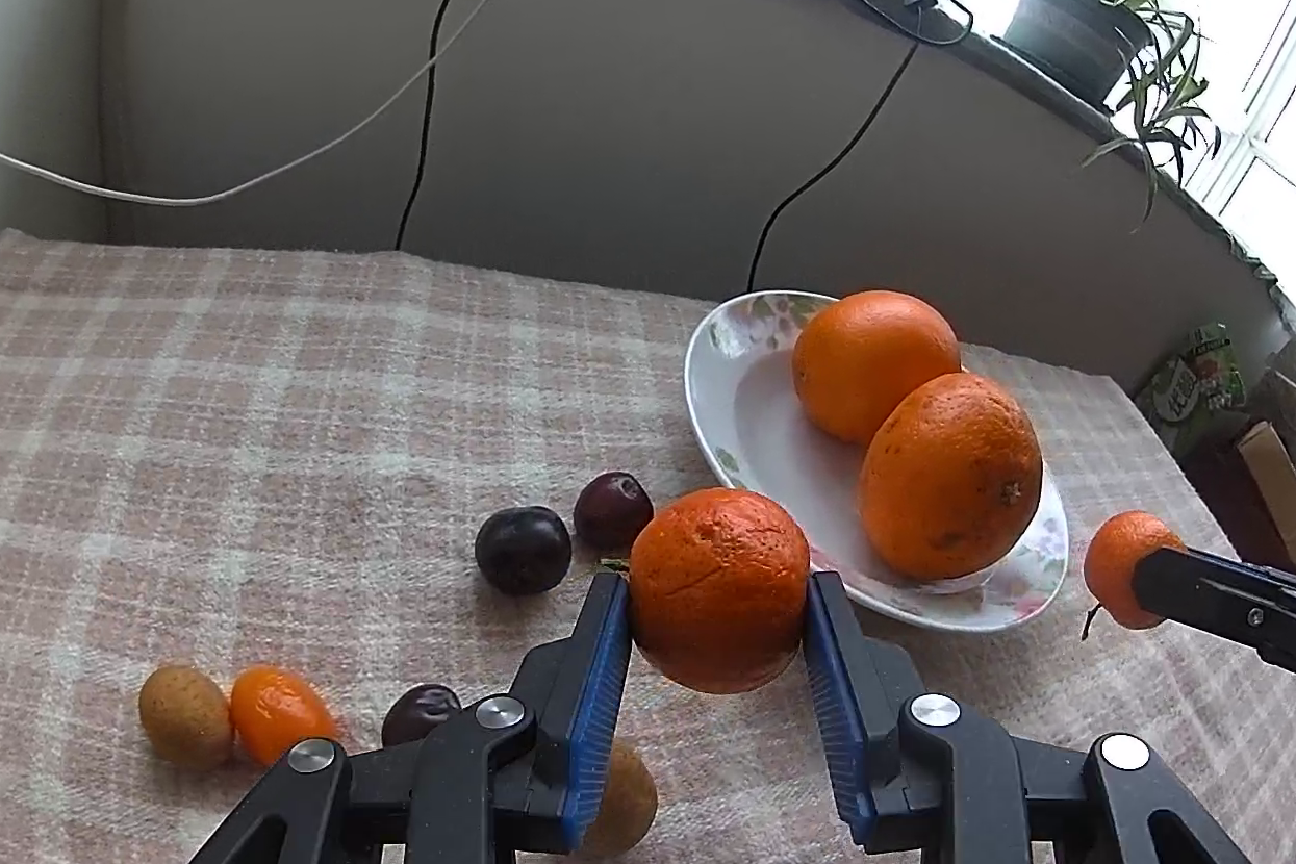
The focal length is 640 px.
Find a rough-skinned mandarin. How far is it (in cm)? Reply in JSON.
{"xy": [720, 600], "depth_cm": 10.6}
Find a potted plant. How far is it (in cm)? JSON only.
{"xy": [1095, 17], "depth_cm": 42.1}
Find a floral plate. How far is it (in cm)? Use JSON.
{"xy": [741, 402], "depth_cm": 24.9}
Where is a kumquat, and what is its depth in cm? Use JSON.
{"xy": [278, 714], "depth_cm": 11.0}
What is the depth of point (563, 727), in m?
0.076
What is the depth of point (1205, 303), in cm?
69.3
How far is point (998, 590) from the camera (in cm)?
21.9
